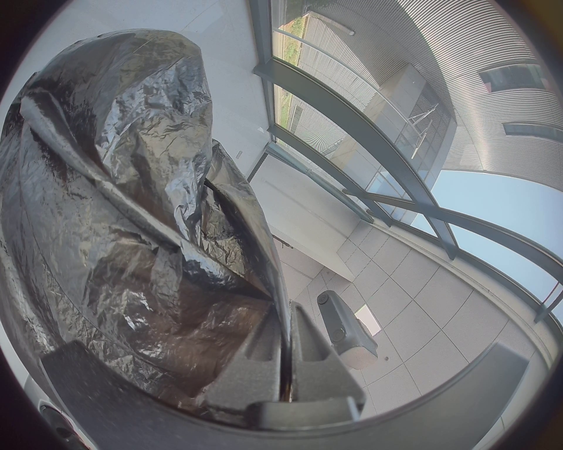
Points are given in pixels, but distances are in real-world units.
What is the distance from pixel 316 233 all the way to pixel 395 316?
2411mm

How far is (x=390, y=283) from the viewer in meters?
2.163

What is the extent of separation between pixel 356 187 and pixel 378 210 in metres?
0.887

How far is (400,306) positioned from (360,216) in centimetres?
221.8

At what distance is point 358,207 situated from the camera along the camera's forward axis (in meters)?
3.292

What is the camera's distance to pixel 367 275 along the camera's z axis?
272.7cm

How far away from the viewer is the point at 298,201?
3435mm

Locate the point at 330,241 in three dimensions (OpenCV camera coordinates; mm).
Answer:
(1286, 431, 3807)

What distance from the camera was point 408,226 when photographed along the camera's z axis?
2.291 meters

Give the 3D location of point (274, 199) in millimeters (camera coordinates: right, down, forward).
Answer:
(-134, -569, 3379)

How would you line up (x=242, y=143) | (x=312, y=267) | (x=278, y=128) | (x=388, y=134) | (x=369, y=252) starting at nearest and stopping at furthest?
(x=388, y=134), (x=242, y=143), (x=278, y=128), (x=369, y=252), (x=312, y=267)

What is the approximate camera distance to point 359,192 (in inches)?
92.64

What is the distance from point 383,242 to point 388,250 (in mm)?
266

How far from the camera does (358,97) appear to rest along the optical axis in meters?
0.715

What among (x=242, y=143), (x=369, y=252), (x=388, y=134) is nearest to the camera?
(x=388, y=134)

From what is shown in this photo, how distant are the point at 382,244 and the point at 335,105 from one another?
289.6 centimetres

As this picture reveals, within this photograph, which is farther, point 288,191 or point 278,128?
point 288,191

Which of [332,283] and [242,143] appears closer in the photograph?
[242,143]

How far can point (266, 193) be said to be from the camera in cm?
332.8

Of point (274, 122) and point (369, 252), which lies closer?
point (274, 122)

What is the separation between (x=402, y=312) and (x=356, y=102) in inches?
103.01

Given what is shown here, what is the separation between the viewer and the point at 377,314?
6.688 feet

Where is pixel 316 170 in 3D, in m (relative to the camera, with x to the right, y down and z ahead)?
(0.714, -1.077, 2.892)
